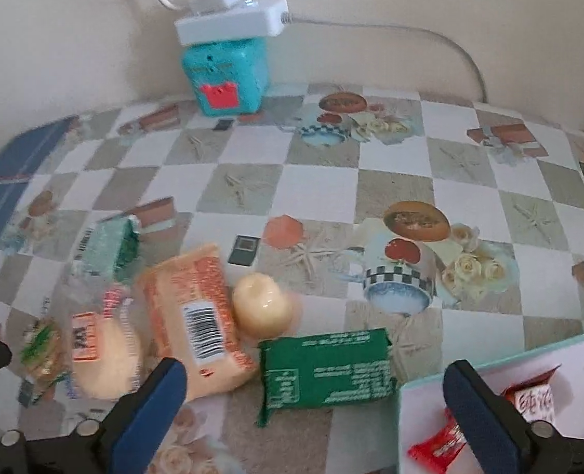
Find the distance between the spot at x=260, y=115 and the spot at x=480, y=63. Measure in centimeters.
27.1
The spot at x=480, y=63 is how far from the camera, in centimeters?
29.1
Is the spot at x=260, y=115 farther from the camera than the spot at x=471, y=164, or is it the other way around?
spot at x=260, y=115
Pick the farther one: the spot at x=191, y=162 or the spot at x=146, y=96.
spot at x=146, y=96
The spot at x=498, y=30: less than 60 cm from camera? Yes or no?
Yes.
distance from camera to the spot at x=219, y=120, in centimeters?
34.4
